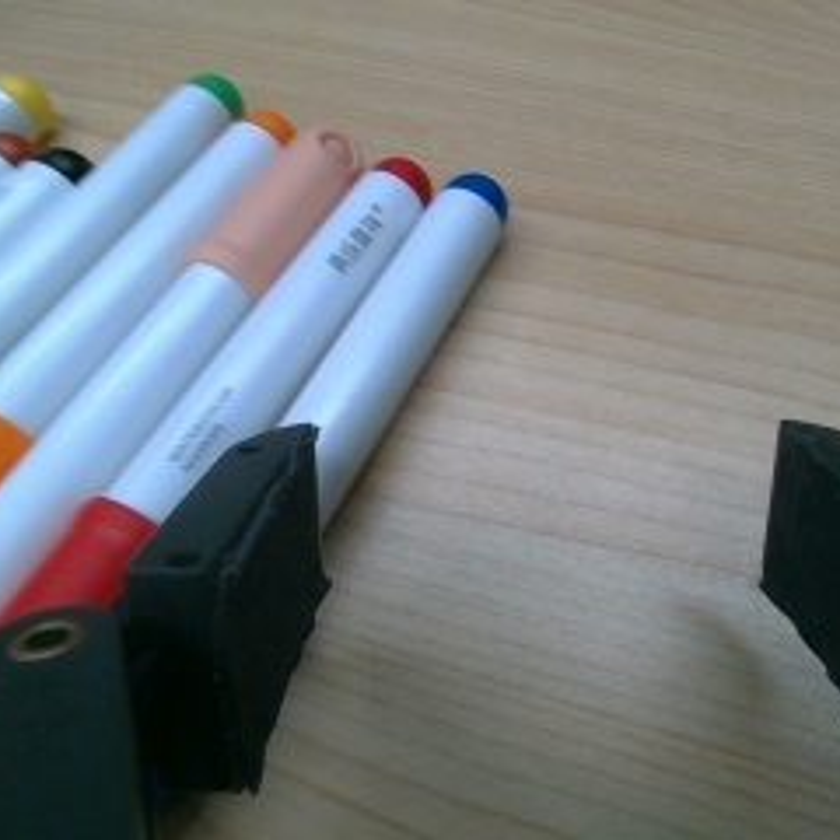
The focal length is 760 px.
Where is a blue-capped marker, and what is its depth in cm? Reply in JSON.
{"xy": [393, 330], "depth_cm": 12.8}
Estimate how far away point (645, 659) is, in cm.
11.0
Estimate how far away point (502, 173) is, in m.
0.172
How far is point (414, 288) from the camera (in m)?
0.133
